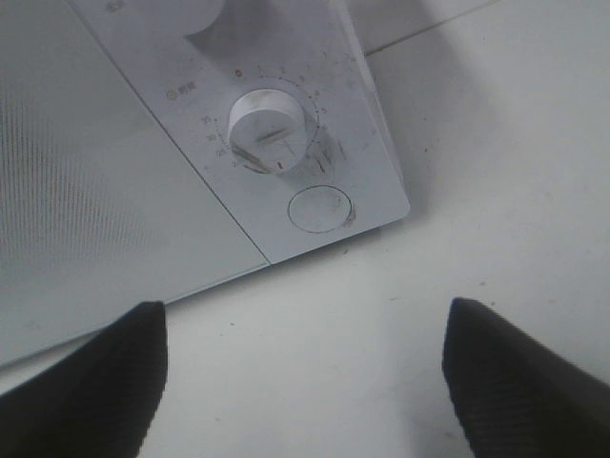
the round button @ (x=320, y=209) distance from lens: 26.6 centimeters
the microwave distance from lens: 23.4 centimeters
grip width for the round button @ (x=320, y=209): 3.5 centimeters
